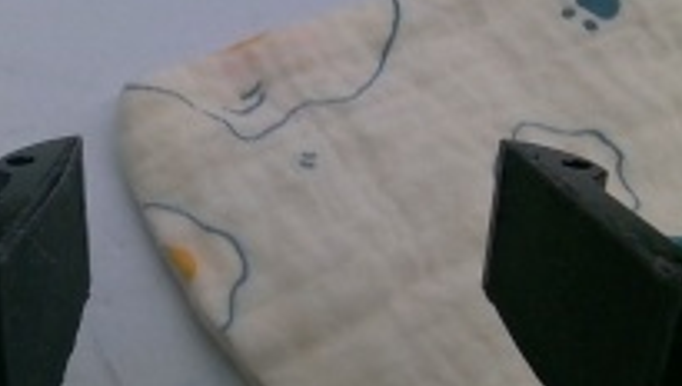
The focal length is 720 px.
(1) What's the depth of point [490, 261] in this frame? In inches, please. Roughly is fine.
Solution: 4 inches
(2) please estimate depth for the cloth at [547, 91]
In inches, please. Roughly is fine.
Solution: 7 inches
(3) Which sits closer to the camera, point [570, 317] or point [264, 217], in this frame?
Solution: Point [570, 317]
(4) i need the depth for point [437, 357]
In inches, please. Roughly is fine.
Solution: 5 inches
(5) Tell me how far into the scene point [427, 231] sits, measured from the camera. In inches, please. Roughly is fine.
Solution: 6 inches
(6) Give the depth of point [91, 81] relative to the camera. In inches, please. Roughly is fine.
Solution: 6 inches
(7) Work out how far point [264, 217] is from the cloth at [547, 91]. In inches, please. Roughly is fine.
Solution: 3 inches
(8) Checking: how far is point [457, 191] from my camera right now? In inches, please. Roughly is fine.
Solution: 6 inches
